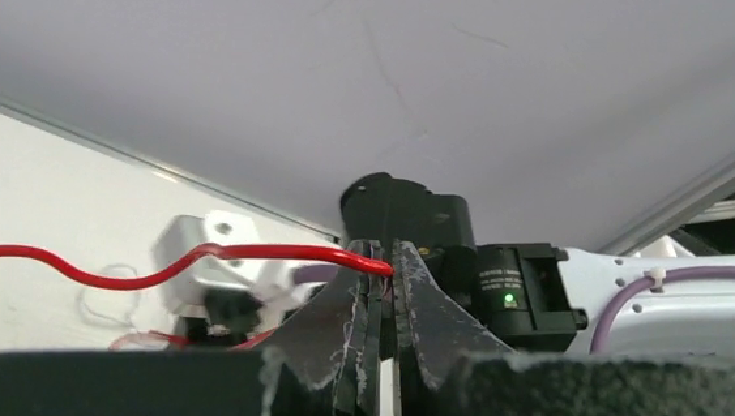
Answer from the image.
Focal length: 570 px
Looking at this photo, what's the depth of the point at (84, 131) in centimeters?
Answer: 65.2 cm.
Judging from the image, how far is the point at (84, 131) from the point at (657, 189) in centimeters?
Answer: 71.7 cm.
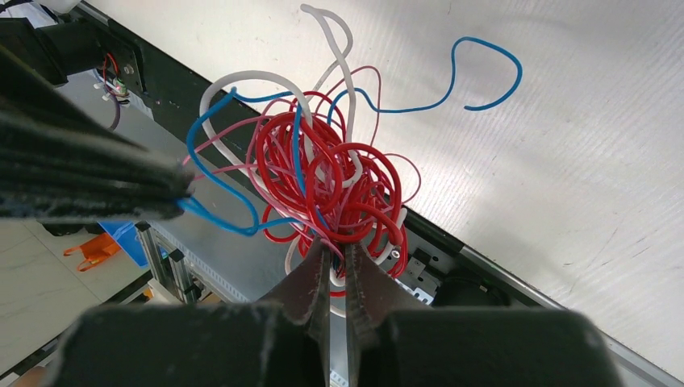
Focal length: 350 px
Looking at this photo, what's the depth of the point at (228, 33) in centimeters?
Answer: 34.6 cm.
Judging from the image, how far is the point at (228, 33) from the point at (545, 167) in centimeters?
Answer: 31.1 cm.
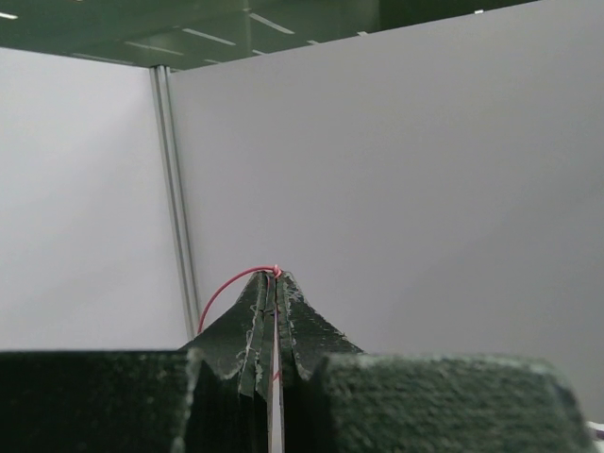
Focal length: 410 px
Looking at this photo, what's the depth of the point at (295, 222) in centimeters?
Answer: 81.2 cm.
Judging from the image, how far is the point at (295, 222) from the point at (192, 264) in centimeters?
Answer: 28.7 cm.
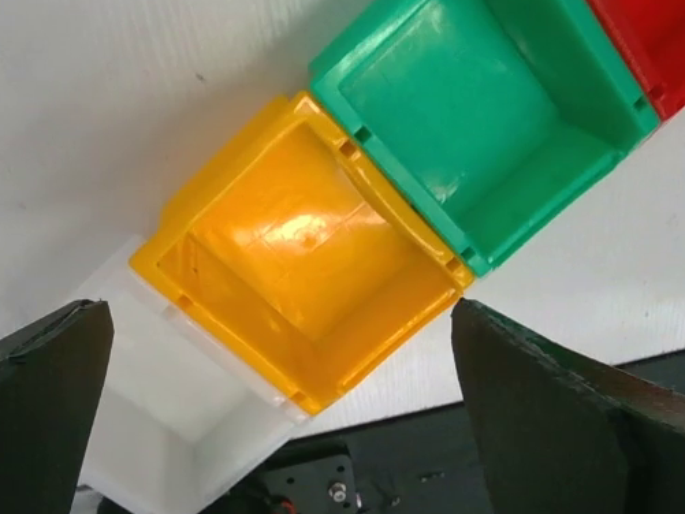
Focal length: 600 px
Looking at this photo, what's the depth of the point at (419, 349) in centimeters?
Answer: 44.0 cm.
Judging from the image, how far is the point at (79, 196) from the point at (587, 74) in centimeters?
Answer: 28.8 cm.
